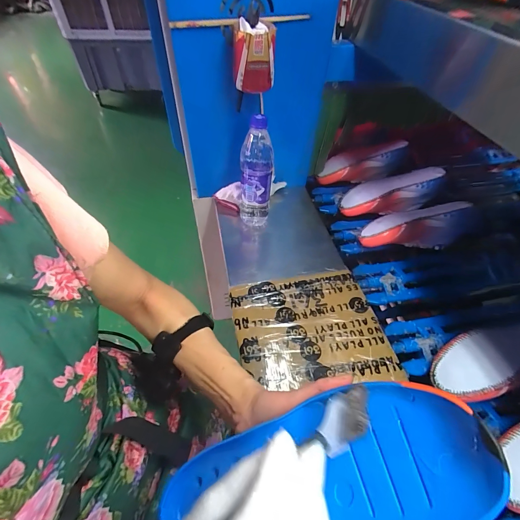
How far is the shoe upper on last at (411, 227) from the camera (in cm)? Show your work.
Endpoints: (358, 240), (477, 218)
Real size ≈ 27.0 cm
Size in pixels = sqrt((477 - 358)^2 + (240 - 218)^2) = 121 px
Focal length ≈ 290 px
Distance = focal length * real size / size in pixels = 290 * 27.0 / 121 = 64.7 cm
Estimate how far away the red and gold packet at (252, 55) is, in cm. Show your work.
Endpoints: (260, 19), (257, 94)
Real size ≈ 12.3 cm
Size in pixels = sqrt((260 - 257)^2 + (94 - 19)^2) = 75 px
Distance = focal length * real size / size in pixels = 290 * 12.3 / 75 = 47.6 cm
